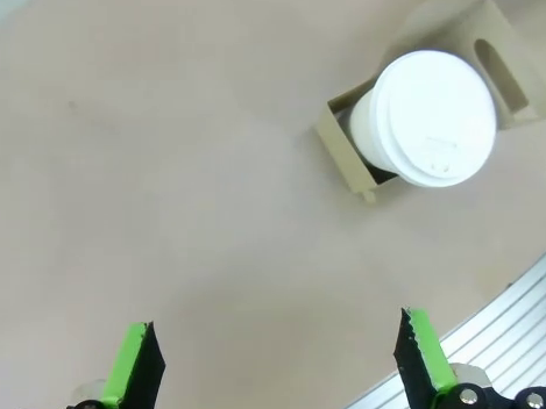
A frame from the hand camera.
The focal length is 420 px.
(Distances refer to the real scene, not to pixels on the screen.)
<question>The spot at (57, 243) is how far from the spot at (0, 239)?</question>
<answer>About 8.0cm apart.</answer>
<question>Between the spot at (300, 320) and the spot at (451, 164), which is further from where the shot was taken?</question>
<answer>The spot at (300, 320) is further away.</answer>
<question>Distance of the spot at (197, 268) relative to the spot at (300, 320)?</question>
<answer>It's about 11.9cm.</answer>
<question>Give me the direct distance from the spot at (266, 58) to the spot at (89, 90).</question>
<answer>19.8cm</answer>
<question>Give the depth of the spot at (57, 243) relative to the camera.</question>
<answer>I'd say 42.0cm.</answer>
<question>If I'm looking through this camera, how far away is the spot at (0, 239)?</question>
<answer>The camera is 41.8cm from the spot at (0, 239).</answer>
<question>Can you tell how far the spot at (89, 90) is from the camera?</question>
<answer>About 42.6cm from the camera.</answer>
